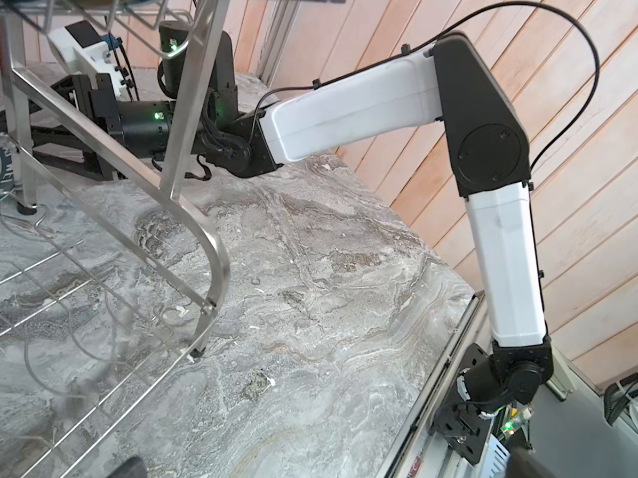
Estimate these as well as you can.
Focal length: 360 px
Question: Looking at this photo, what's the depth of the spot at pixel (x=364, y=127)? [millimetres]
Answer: 358 millimetres

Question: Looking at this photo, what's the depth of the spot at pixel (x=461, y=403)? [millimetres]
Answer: 484 millimetres

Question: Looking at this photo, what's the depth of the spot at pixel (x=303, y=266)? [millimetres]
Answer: 534 millimetres

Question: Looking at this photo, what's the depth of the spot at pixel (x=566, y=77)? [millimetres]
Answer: 629 millimetres

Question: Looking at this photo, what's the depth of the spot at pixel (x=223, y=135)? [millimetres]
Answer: 407 millimetres

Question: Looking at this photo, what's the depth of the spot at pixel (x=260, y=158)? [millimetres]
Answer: 406 millimetres

